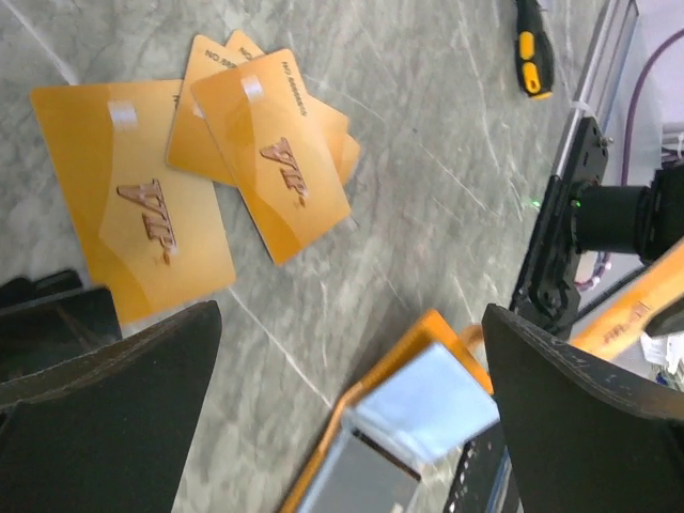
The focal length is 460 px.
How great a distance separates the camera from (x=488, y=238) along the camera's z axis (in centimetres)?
34.7

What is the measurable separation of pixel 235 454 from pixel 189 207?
0.12 metres

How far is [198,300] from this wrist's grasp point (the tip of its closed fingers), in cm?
7.8

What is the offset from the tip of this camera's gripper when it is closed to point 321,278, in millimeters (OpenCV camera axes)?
(-13, -7, 91)

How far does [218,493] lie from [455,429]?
0.15m

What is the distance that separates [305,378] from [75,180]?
0.14 meters

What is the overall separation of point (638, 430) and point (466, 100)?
0.28 metres

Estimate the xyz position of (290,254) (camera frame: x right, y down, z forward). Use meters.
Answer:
(-0.024, -0.001, 0.223)

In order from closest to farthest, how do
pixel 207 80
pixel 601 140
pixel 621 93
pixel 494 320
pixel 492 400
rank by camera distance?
pixel 494 320 → pixel 207 80 → pixel 492 400 → pixel 601 140 → pixel 621 93

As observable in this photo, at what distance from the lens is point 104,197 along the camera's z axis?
0.553 feet

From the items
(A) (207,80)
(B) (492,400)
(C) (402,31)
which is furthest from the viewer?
(B) (492,400)

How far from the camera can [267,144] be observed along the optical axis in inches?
8.25

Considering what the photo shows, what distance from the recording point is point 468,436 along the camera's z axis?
0.970 ft

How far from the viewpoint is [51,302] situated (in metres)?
0.16

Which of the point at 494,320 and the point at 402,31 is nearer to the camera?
the point at 494,320

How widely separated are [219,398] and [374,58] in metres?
0.19

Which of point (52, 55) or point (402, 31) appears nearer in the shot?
point (52, 55)

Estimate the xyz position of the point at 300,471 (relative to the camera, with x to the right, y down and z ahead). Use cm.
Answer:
(-2.1, 11.3, 24.2)

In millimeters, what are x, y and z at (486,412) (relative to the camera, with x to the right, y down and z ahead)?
(92, 99, 287)

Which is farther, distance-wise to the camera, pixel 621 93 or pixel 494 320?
pixel 621 93

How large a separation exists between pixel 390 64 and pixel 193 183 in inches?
5.36

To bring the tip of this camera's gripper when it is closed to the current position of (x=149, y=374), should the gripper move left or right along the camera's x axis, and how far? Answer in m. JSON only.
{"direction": "left", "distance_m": 0.046}

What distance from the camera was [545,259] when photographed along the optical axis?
39.9 centimetres

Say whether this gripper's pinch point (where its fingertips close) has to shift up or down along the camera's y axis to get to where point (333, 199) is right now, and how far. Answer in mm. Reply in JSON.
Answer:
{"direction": "up", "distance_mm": 48}

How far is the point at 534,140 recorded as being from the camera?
1.255ft

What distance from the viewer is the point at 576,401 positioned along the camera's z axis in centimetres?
8.1

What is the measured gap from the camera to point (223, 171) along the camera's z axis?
19.7 cm
